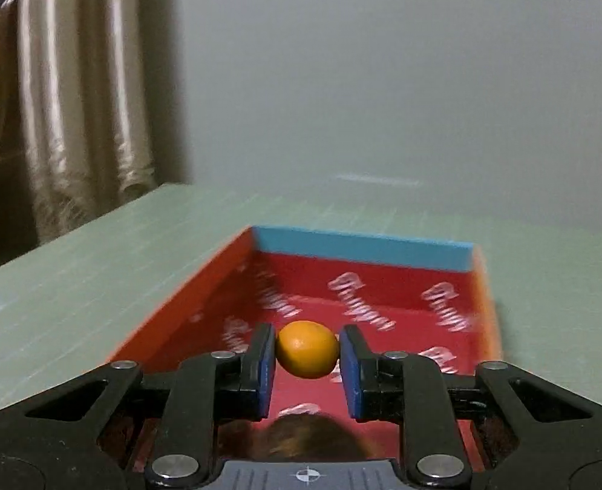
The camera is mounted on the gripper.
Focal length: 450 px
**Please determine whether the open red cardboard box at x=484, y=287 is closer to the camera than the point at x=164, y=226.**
Yes.

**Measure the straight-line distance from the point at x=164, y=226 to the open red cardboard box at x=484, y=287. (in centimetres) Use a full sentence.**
The segment joining the point at x=164, y=226 and the open red cardboard box at x=484, y=287 has a length of 36.9 cm.

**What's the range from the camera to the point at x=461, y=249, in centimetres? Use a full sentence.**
The point at x=461, y=249 lies at roughly 29.2 cm from the camera.

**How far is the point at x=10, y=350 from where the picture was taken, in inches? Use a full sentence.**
The estimated depth of the point at x=10, y=350 from the camera is 10.8 in.

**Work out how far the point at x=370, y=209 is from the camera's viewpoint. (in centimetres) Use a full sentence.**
From the lens, the point at x=370, y=209 is about 54.2 cm away.

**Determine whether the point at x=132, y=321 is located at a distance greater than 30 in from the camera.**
No.

